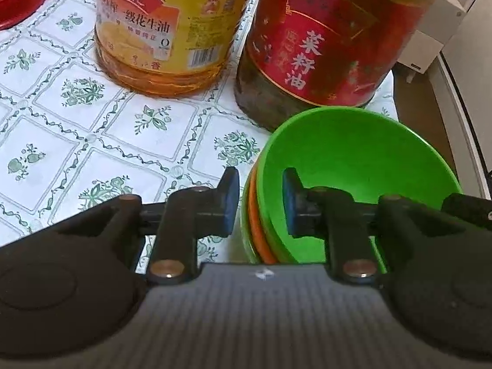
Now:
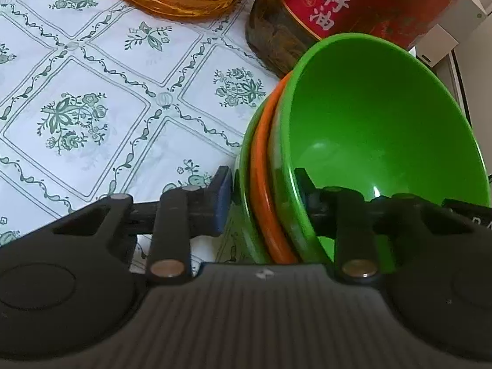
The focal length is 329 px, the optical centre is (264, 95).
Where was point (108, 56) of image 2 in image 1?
[123, 142]
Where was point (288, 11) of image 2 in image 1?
[266, 77]
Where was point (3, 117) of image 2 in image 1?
[48, 207]
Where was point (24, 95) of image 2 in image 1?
[61, 186]
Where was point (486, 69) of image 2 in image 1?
[475, 64]
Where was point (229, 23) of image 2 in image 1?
[219, 90]
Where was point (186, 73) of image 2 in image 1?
[190, 145]
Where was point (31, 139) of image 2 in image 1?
hidden
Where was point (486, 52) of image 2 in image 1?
[471, 47]
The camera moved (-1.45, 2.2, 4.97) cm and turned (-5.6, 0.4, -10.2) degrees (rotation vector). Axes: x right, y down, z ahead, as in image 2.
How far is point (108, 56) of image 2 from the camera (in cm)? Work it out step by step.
Same point in image 1: (123, 142)
Lens distortion: too large to triangulate
Depth by eye ≈ 23.1 cm
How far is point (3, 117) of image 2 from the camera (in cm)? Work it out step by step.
Same point in image 1: (48, 207)
Lens distortion: too large to triangulate
Depth by eye ≈ 16.4 cm
